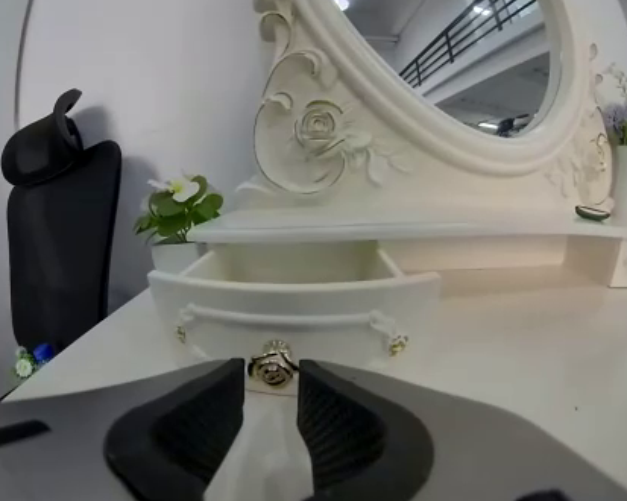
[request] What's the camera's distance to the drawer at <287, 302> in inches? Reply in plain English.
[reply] The drawer at <287, 302> has a depth from the camera of 4.4 inches.
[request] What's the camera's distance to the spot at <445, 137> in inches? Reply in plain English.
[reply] The spot at <445, 137> has a depth from the camera of 10.2 inches.
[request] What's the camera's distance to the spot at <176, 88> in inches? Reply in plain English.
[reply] The spot at <176, 88> has a depth from the camera of 12.5 inches.
